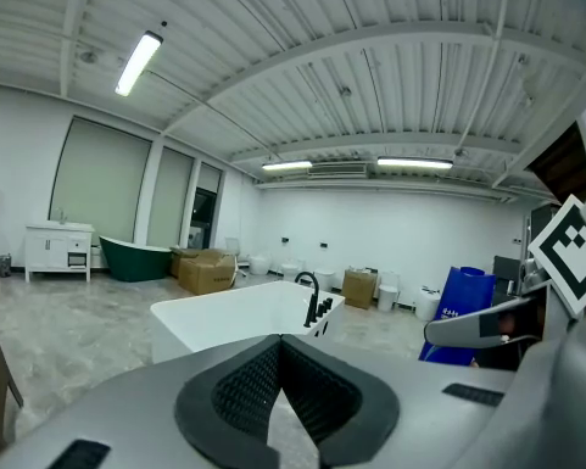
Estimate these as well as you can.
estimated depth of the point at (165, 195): 3.33m
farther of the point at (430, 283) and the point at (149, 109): The point at (430, 283)
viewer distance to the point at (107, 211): 2.38m
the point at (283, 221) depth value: 5.26m
